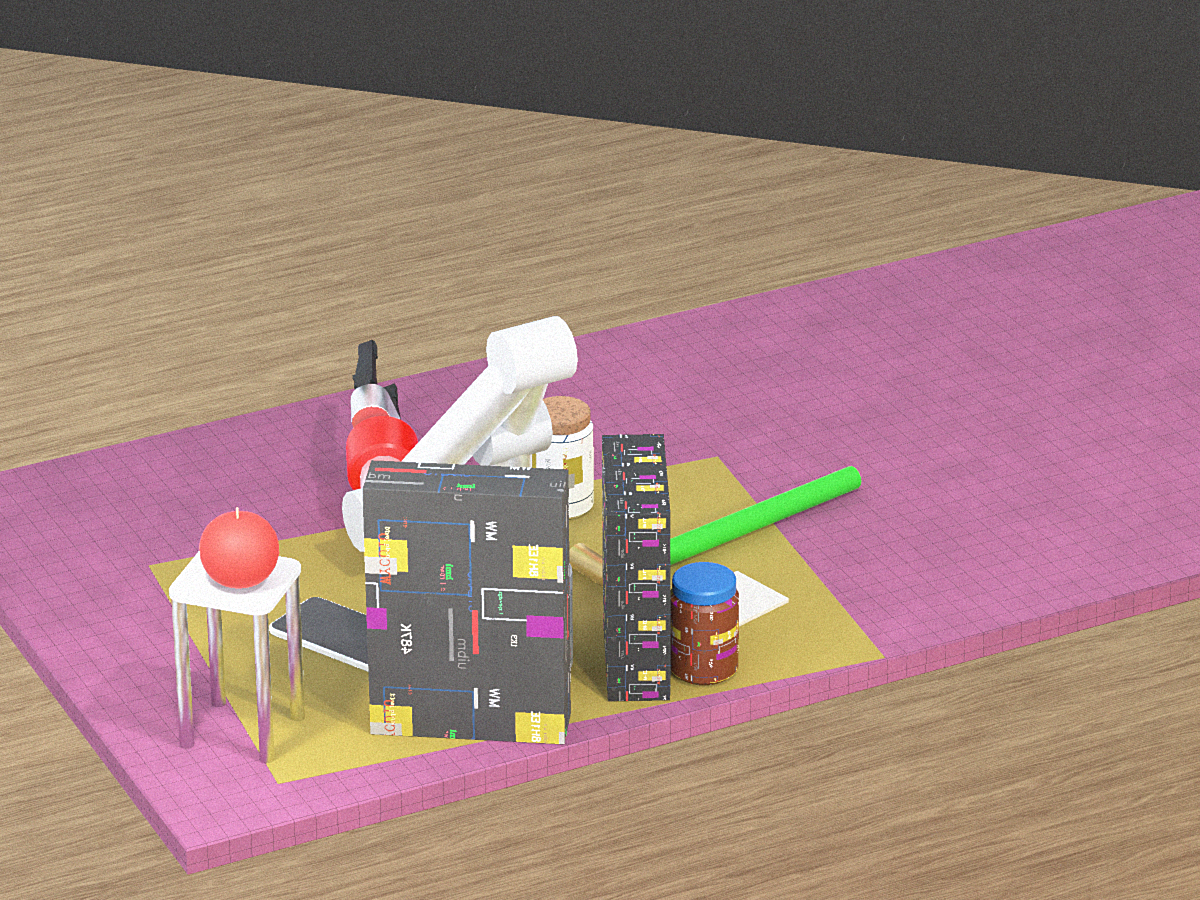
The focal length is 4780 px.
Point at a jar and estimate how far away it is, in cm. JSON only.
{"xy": [704, 623], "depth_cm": 463.9}
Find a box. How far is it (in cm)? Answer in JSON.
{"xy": [636, 567], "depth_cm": 458.2}
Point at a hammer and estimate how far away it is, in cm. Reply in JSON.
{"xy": [735, 521], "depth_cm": 491.6}
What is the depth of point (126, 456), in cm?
509.2
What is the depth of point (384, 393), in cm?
495.8
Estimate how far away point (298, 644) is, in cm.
458.6
